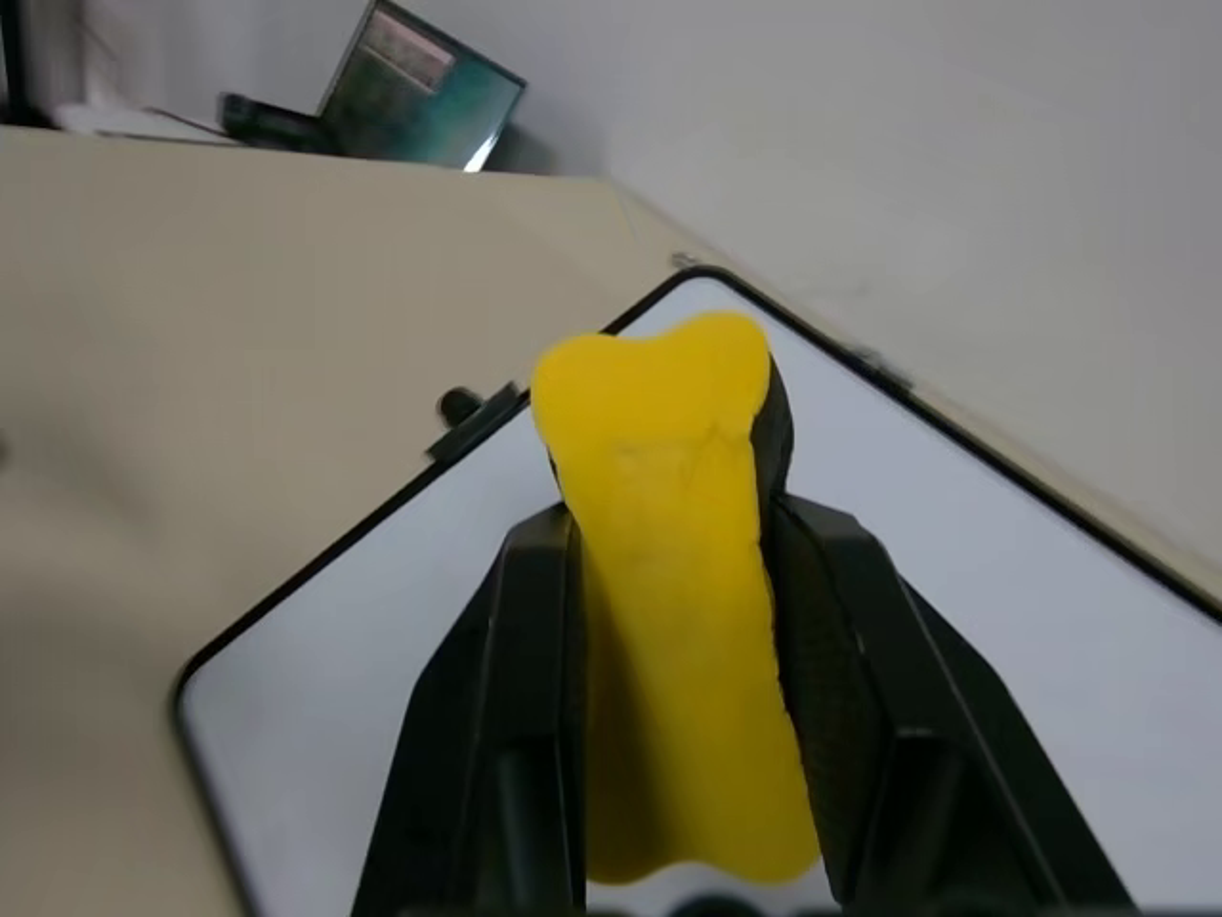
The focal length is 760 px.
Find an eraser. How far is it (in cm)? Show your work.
Pixel: (673, 575)
Endpoints: (648, 339), (697, 860)
Size in pixels = √((697 - 648)² + (860 - 339)²) = 523 px
Actual size ≈ 6.1 cm
Depth = focal length · actual size / size in pixels = 760 · 6.1 / 523 = 8.9 cm
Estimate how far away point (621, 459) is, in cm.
8.9
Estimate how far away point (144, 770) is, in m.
0.181
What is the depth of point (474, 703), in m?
0.065
